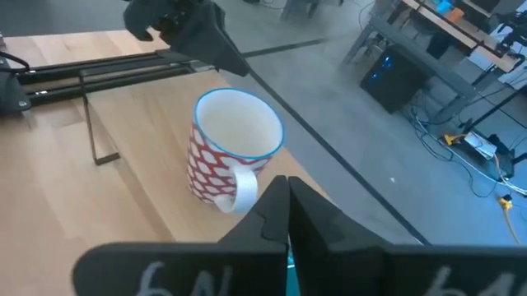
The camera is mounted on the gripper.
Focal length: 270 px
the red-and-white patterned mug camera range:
10 inches
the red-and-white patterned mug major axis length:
5 inches
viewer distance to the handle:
9 inches
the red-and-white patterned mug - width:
3 inches
